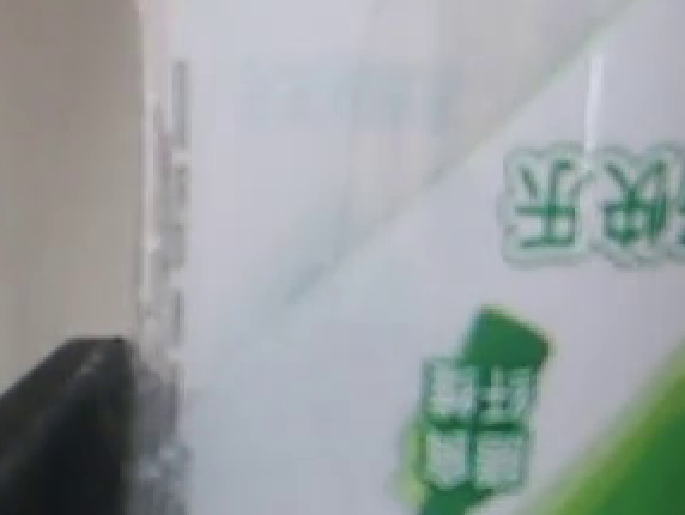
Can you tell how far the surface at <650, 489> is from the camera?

about 8.7 centimetres

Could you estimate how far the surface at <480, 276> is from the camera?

about 8.2 centimetres

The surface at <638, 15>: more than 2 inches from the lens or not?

yes

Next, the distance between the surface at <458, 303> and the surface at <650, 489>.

about 2.0 centimetres

